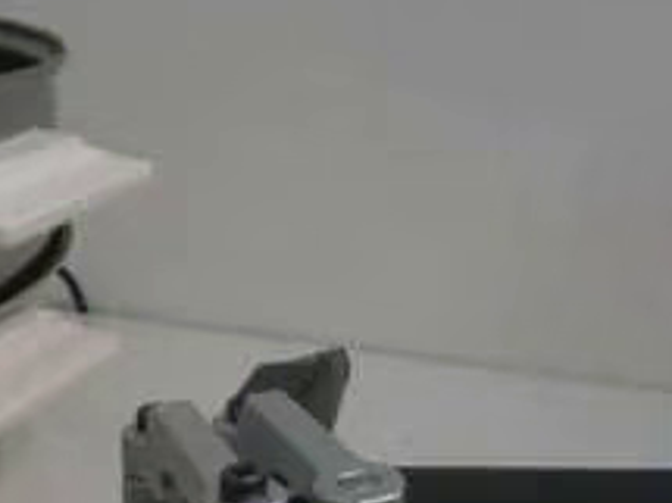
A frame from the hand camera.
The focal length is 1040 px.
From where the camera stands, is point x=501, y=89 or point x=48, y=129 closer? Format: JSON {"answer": "point x=48, y=129"}
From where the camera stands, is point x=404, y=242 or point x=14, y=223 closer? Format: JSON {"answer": "point x=14, y=223"}
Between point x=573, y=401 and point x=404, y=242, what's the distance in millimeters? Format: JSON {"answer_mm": 147}
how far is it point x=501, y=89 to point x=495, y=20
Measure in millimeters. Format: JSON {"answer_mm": 42}
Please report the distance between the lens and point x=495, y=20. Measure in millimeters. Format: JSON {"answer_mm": 616}
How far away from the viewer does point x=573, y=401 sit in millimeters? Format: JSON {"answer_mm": 623}
